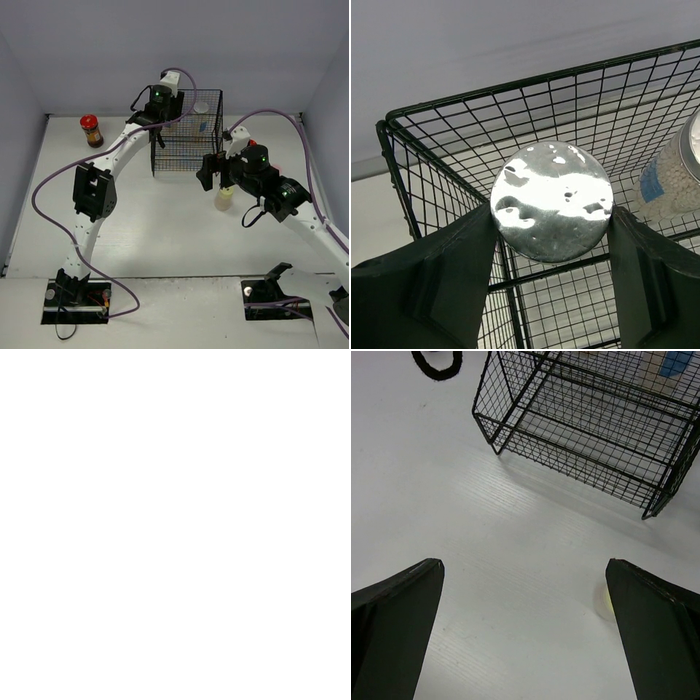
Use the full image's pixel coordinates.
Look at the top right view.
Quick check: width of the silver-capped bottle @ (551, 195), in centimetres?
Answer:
5.5
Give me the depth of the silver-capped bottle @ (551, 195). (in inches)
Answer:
5.1
